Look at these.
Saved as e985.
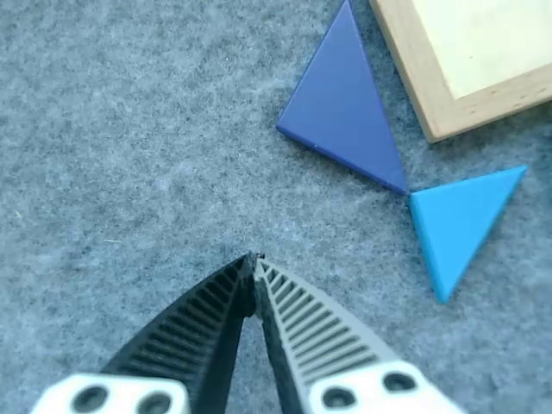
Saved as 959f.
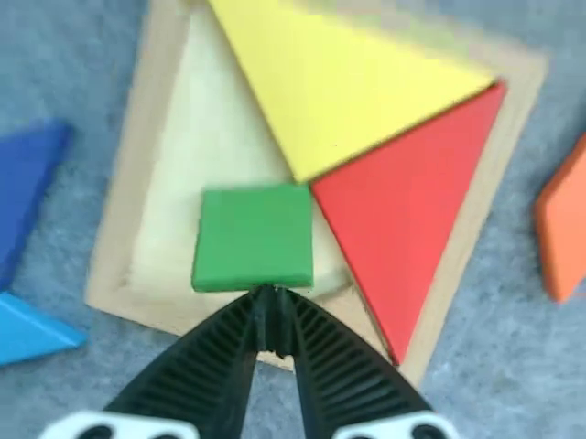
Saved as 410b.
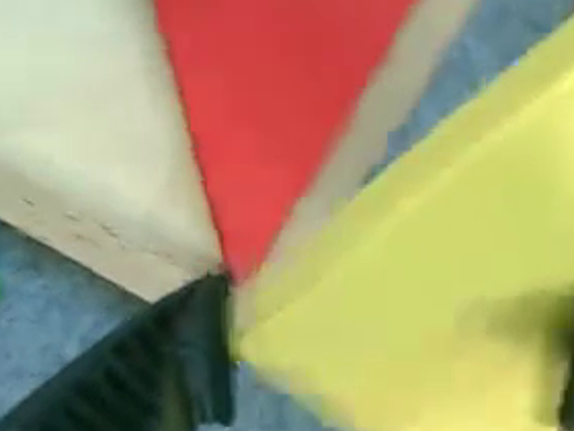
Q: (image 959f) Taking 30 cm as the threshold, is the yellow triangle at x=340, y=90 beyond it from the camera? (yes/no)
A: no
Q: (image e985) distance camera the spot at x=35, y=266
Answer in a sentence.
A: The distance between the camera and the spot at x=35, y=266 comes out to 14.7 cm.
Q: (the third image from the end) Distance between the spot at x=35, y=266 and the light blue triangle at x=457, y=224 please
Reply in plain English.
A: Straight-line distance, the spot at x=35, y=266 to the light blue triangle at x=457, y=224: 14.8 cm.
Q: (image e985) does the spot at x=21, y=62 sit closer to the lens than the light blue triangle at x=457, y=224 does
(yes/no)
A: no
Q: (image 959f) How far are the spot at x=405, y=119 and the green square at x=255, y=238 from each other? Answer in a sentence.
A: A straight line from the spot at x=405, y=119 to the green square at x=255, y=238 would be 6.1 cm long.
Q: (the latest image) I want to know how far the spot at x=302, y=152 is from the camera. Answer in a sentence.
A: The camera is separated from the spot at x=302, y=152 by 17.8 cm.
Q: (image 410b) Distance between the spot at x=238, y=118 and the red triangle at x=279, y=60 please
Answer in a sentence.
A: The red triangle at x=279, y=60 lies at a distance from the spot at x=238, y=118 of about 1.4 cm.
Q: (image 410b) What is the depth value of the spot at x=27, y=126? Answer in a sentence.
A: In camera coordinates, the spot at x=27, y=126 has a depth of 18.1 cm.
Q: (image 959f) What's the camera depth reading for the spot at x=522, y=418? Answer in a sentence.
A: The range from the camera to the spot at x=522, y=418 is 15.6 cm.
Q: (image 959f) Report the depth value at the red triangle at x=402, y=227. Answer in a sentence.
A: The camera sees the red triangle at x=402, y=227 at a depth of 13.7 cm.
